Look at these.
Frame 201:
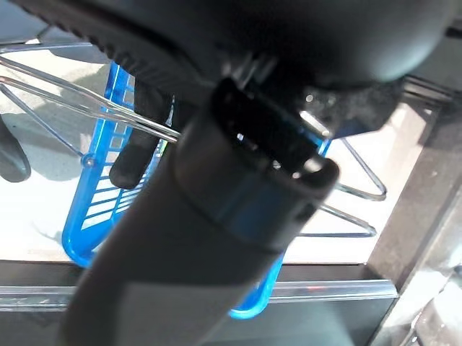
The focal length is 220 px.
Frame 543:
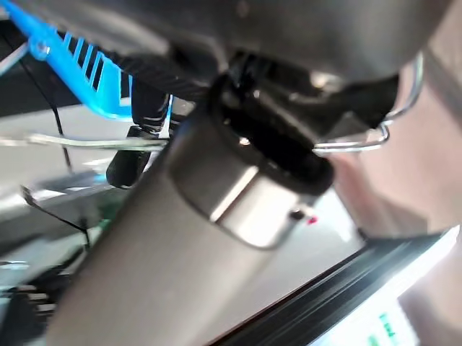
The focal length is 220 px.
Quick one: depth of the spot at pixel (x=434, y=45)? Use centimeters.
56.5 centimeters
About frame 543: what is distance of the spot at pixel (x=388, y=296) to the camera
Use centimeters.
39.0 centimeters
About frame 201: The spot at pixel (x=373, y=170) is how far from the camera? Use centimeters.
58.7 centimeters
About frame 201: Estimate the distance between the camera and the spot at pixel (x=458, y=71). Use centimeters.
37.9 centimeters
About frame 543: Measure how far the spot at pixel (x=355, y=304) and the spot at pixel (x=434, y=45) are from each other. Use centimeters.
70.1 centimeters
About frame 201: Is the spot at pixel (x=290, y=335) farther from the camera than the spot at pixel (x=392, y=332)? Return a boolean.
false
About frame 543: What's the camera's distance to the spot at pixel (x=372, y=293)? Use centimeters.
38.4 centimeters
